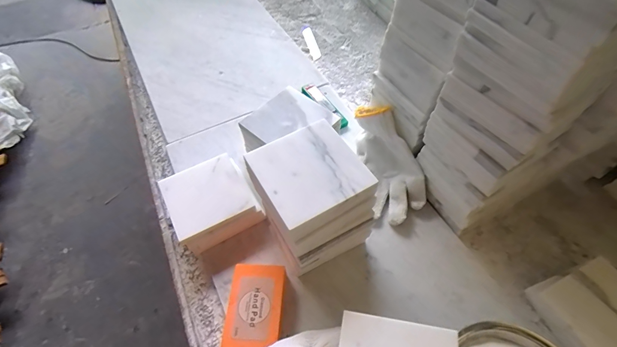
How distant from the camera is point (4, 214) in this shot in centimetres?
139.1

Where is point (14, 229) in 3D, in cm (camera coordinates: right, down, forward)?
(-122.4, 23.5, 137.9)

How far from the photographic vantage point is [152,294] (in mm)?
1235

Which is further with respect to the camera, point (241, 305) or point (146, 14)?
point (146, 14)

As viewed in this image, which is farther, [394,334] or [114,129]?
[114,129]

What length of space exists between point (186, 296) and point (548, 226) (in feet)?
1.62

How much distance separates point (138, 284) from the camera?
126.2cm

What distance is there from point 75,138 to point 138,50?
47.95 inches

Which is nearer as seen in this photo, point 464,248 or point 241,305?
point 241,305

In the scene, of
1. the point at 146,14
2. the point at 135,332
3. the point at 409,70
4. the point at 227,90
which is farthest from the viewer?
the point at 135,332

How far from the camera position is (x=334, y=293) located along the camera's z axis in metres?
0.41

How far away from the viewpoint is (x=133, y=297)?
1.23 m

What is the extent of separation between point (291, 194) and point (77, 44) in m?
2.37

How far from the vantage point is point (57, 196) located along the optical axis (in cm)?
146.6

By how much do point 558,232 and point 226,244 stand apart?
0.45 m

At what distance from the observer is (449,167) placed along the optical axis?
1.293ft

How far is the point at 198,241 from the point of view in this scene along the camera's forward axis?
418 mm

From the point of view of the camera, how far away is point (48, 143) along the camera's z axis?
1632 millimetres

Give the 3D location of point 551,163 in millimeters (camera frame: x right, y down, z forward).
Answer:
(288, -11, 392)

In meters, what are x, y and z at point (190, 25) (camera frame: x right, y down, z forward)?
(-0.262, -0.327, 0.732)

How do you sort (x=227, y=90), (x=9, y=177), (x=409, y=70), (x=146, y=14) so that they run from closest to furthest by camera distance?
(x=409, y=70)
(x=227, y=90)
(x=146, y=14)
(x=9, y=177)

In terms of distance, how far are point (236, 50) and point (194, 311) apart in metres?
0.51

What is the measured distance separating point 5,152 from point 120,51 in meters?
1.17
